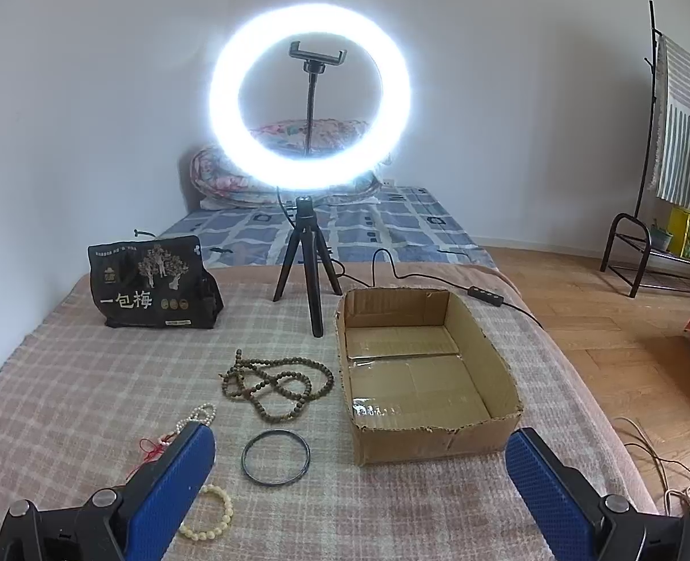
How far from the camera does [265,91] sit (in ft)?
5.016

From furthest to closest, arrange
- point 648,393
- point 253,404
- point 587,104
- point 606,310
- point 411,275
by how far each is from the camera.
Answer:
1. point 587,104
2. point 606,310
3. point 648,393
4. point 411,275
5. point 253,404

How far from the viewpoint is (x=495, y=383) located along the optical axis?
358mm

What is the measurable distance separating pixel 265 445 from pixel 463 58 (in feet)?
6.080

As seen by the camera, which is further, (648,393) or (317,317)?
(648,393)

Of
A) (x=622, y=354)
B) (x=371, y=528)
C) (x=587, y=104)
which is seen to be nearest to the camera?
(x=371, y=528)

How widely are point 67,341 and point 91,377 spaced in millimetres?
153

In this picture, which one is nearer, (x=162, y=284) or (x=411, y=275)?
(x=162, y=284)

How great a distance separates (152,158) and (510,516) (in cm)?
125.7

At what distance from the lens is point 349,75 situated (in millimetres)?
1503

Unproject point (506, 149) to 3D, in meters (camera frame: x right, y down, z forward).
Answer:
(0.847, -0.723, 1.649)

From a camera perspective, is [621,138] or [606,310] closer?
[606,310]

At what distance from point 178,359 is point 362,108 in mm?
1504

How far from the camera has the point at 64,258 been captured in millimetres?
619

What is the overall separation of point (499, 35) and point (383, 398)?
189.0 centimetres

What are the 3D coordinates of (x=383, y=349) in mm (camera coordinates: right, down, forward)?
(52, 93, 473)

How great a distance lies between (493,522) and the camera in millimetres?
236

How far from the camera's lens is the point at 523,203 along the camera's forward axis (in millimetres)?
1774

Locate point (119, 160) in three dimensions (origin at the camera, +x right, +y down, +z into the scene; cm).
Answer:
(-63.6, -35.8, 80.8)

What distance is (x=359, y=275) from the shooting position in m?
0.702

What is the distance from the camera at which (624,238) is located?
1452 mm

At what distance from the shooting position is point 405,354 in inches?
18.14

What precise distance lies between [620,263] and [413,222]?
1.648m
